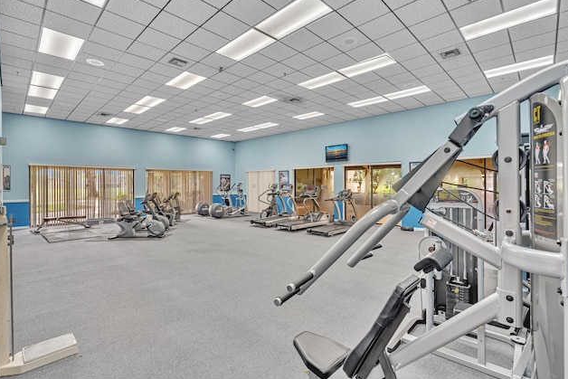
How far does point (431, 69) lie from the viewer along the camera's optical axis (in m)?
5.65

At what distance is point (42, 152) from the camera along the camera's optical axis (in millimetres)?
9421

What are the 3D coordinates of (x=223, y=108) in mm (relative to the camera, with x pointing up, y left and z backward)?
(2350, 1755, -8521)

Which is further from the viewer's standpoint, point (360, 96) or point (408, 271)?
point (360, 96)

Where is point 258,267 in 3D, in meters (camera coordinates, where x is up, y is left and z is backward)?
(-1.26, 0.42, -4.70)

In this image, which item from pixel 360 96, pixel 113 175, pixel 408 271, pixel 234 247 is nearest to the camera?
pixel 408 271

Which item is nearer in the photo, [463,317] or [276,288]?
[463,317]

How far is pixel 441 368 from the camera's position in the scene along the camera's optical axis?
2.13 m

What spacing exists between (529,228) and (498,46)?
194 inches

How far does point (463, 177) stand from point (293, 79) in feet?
17.8

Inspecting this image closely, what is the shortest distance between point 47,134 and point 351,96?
964 cm

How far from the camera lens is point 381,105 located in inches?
321

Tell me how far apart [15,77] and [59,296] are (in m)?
5.16

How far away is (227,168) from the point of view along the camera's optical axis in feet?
47.0

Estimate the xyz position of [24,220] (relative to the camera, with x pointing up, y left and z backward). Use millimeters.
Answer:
(-963, 8104, -9133)

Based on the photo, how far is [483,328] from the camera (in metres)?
2.01

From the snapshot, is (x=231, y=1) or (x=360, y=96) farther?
(x=360, y=96)

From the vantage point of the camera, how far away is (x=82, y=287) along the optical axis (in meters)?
3.81

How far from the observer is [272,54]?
5047mm

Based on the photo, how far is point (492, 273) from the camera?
12.2ft

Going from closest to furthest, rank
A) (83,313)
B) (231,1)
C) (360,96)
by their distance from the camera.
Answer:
(83,313), (231,1), (360,96)

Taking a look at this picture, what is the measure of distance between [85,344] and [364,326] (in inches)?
96.5

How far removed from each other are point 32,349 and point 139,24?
4049 mm
